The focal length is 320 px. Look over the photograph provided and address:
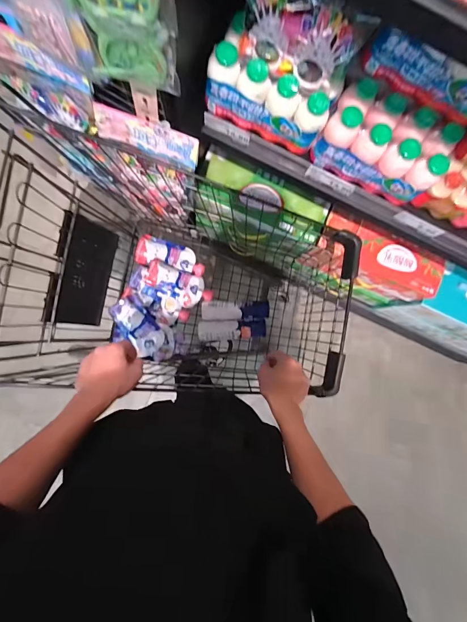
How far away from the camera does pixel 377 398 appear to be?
4.445 ft

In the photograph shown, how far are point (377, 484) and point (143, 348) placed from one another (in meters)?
1.180

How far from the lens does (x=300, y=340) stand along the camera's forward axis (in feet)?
2.771

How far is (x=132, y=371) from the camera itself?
51.6 cm

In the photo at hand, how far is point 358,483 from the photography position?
1.395m

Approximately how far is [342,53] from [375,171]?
18.8cm

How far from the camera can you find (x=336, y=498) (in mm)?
403

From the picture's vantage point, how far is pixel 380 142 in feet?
1.682

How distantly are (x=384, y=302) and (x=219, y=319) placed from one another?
60.1 centimetres

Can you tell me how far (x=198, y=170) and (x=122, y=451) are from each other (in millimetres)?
692

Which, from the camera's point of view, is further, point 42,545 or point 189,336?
point 189,336

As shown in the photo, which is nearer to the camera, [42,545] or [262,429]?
[42,545]

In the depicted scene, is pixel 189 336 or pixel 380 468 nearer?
pixel 189 336

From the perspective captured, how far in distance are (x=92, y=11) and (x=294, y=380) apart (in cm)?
52.0

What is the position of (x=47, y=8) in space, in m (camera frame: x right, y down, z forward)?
(-0.211, -0.344, 0.368)

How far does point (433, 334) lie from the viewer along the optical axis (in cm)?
116.7

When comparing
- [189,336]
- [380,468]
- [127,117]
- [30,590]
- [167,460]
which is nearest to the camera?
[30,590]

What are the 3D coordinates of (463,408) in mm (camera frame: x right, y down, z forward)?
(1001, 423, 1411)

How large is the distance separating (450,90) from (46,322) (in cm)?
78.2

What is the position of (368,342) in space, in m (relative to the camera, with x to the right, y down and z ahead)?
(0.562, 0.131, 1.347)

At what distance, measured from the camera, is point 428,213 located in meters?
0.633

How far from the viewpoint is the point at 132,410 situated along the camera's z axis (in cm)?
49.4

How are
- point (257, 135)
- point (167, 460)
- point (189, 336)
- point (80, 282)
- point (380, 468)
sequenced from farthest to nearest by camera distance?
point (380, 468), point (189, 336), point (80, 282), point (257, 135), point (167, 460)
